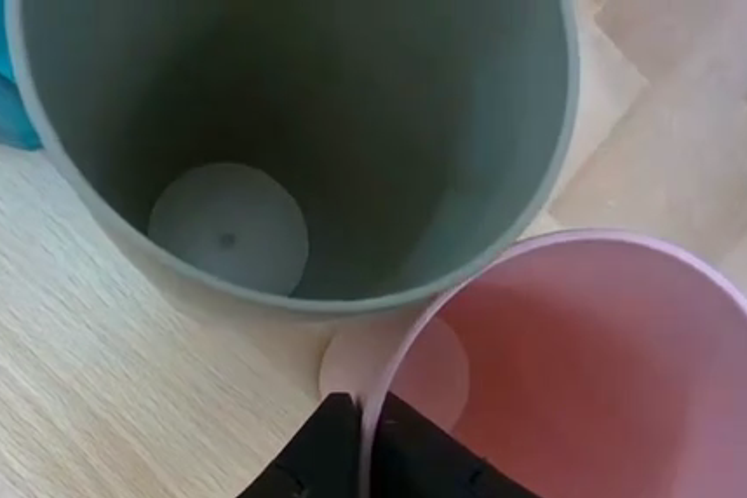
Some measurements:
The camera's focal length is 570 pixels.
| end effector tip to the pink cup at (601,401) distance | 6.8 centimeters. |
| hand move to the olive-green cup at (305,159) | 0.6 centimeters left, 4.3 centimeters up, 8.1 centimeters forward. |
